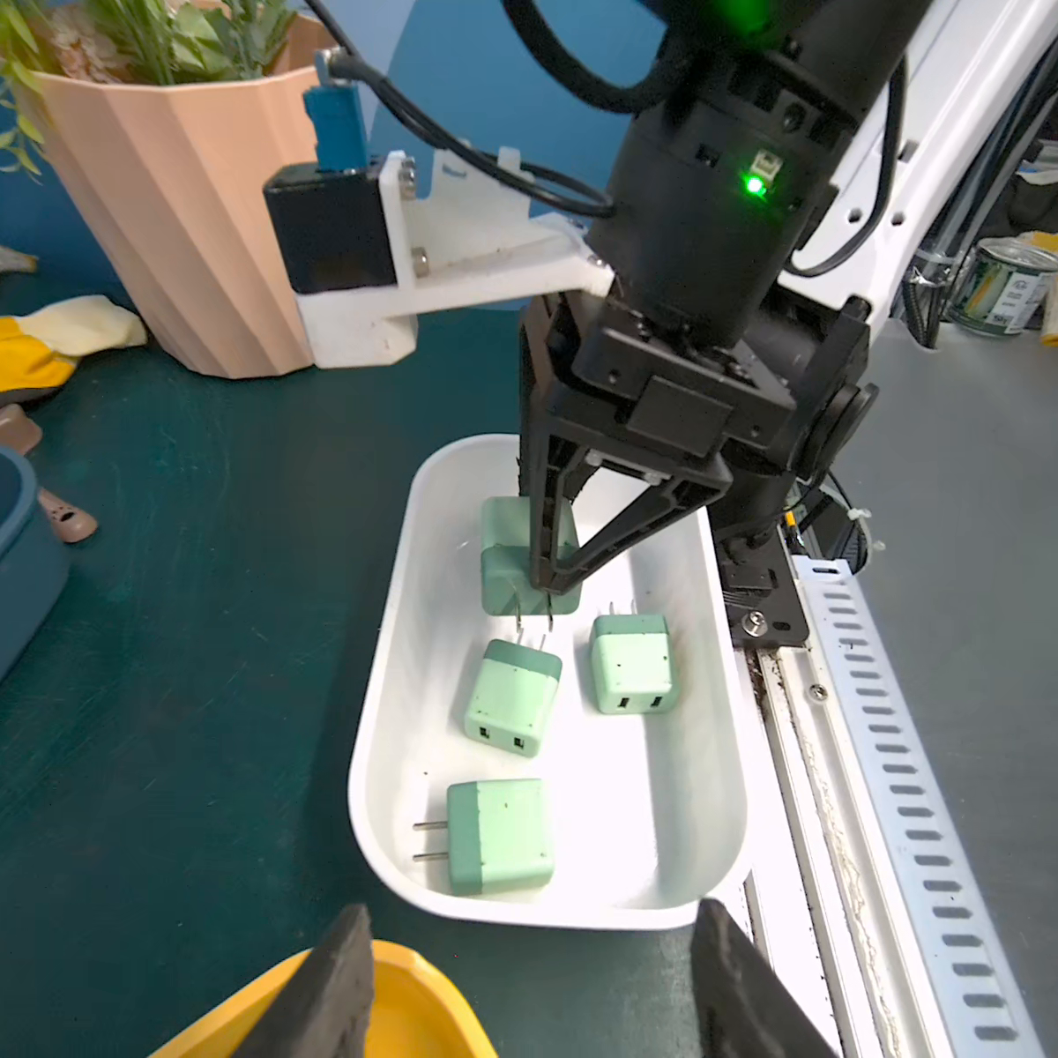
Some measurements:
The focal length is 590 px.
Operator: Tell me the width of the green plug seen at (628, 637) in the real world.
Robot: 40 mm
